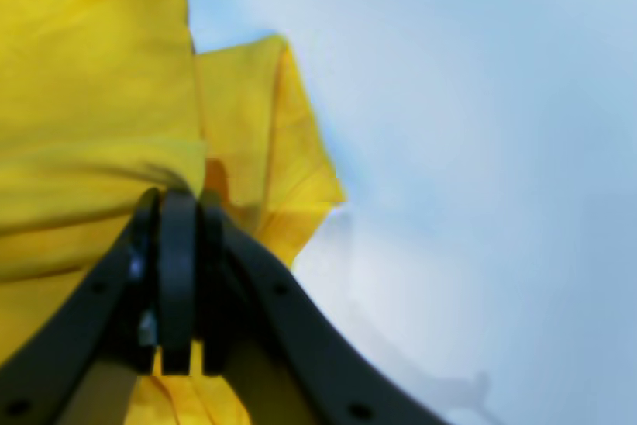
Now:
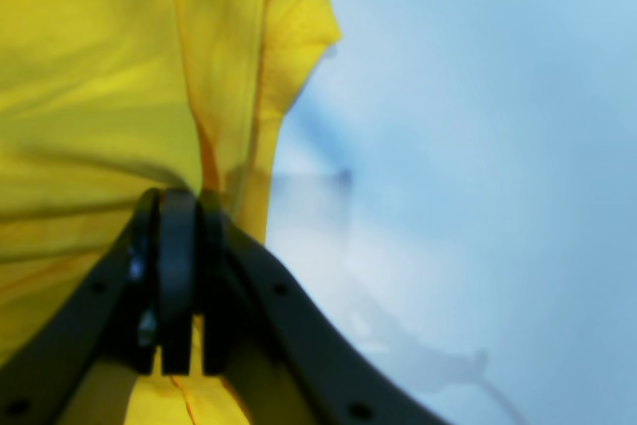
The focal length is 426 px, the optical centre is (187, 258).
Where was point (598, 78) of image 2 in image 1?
[562, 235]
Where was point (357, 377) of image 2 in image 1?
on the gripper
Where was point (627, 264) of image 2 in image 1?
[598, 389]
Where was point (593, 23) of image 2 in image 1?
[555, 192]
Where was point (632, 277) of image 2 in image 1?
[604, 401]
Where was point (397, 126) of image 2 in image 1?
[391, 266]
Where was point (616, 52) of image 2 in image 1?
[576, 215]
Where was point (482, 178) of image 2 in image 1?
[466, 311]
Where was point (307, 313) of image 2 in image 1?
on the gripper
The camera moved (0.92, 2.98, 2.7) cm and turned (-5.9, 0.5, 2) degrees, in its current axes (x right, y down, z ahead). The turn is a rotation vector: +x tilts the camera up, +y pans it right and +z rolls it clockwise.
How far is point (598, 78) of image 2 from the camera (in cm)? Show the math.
Same point in image 1: (562, 235)
Lens distortion: too large to triangulate
Depth ≈ 14.4 cm
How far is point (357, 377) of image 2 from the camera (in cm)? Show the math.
Same point in image 1: it moves with the camera, so can't triangulate
Depth ≈ 6.5 cm
